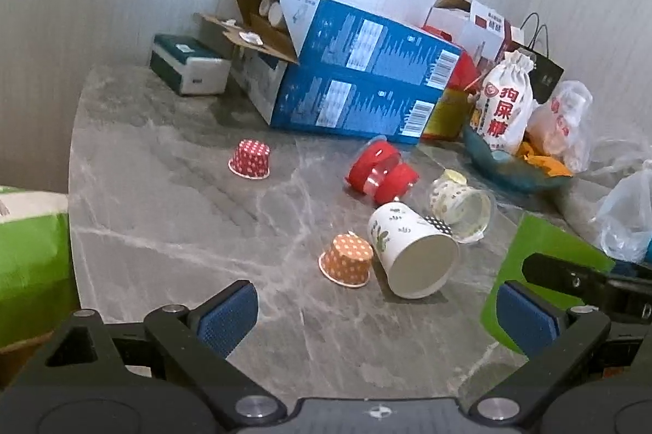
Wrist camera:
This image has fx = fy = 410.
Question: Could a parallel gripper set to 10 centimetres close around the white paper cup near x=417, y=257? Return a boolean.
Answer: True

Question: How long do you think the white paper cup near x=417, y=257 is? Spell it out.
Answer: Nine centimetres

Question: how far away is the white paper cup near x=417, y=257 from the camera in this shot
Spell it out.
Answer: Thirty-five centimetres

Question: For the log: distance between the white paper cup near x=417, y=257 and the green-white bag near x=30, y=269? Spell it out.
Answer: Thirty-nine centimetres

